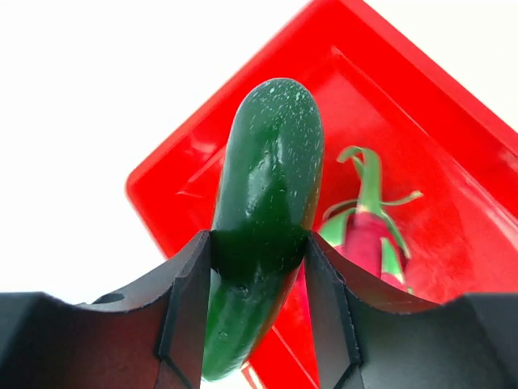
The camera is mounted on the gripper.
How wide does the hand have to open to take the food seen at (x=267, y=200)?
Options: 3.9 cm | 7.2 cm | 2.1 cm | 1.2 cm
3.9 cm
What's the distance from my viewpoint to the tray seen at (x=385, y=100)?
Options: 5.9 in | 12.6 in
12.6 in
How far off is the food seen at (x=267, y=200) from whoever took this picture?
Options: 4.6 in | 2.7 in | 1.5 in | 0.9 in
4.6 in
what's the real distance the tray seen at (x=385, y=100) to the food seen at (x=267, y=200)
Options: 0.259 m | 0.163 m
0.259 m
